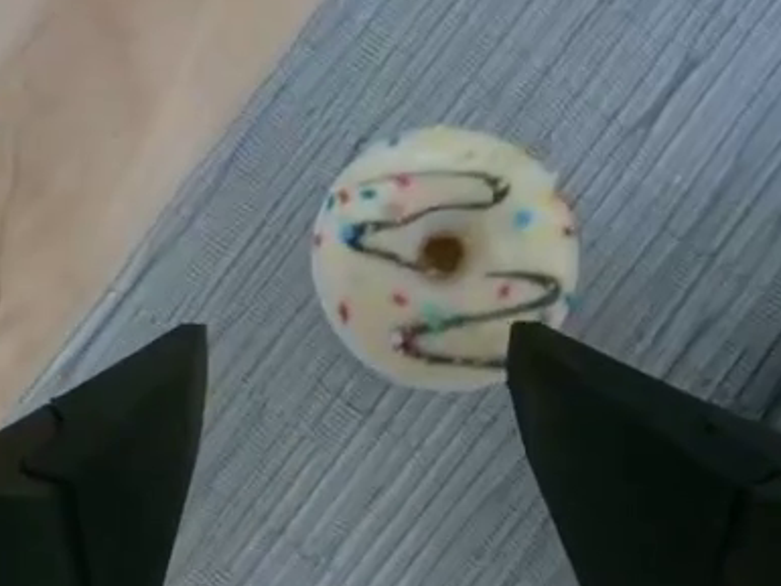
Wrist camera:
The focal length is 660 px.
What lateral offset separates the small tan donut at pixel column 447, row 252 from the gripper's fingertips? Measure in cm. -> right 1.7
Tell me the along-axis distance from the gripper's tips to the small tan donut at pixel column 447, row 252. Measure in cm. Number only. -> 1.9
